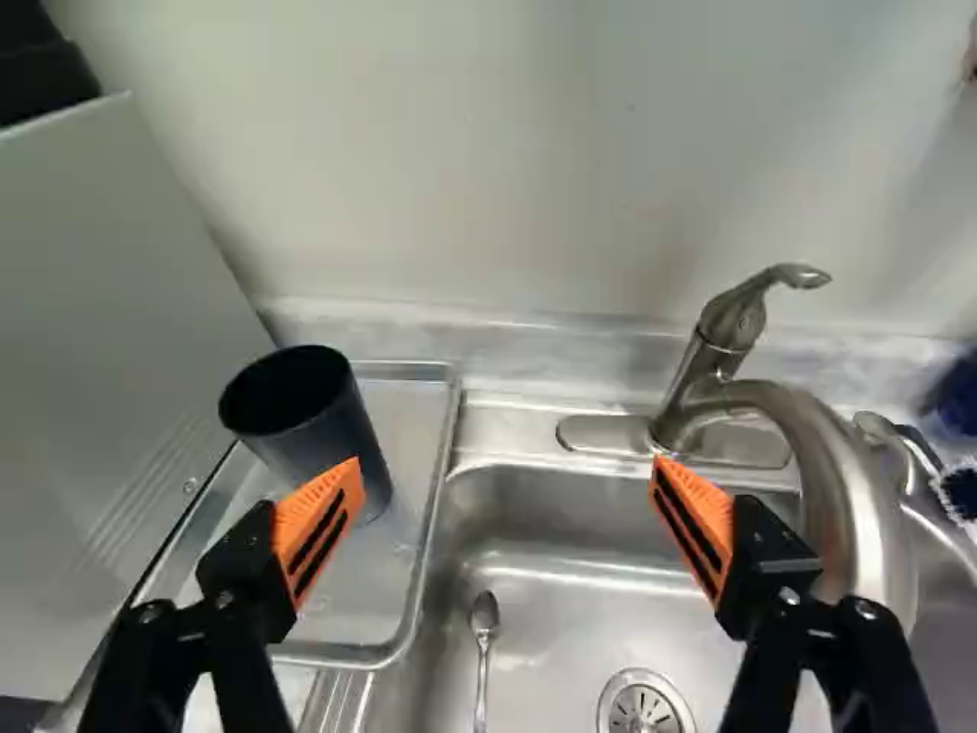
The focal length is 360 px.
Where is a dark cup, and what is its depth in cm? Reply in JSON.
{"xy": [293, 403], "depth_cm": 30.6}
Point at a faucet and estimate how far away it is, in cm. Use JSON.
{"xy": [852, 526], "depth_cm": 16.2}
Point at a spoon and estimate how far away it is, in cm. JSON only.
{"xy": [483, 619], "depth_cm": 46.8}
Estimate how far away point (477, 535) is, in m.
0.488
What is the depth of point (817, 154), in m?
0.298
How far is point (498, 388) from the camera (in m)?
0.484
